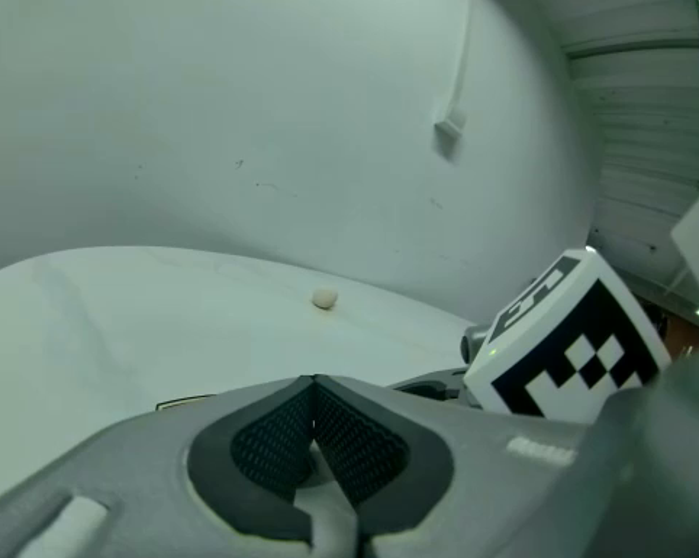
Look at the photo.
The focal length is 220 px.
Quick one: depth of the spot at column 424, row 415? (Unit: cm) Format: JSON
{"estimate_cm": 7.1}
Quick one: depth of the spot at column 255, row 131? (Unit: cm) Format: JSON
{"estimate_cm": 42.4}
Quick one: depth of the spot at column 270, row 170? (Unit: cm) Format: JSON
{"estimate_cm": 47.1}
Quick one: depth of the spot at column 161, row 403? (Unit: cm) Format: JSON
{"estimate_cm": 12.2}
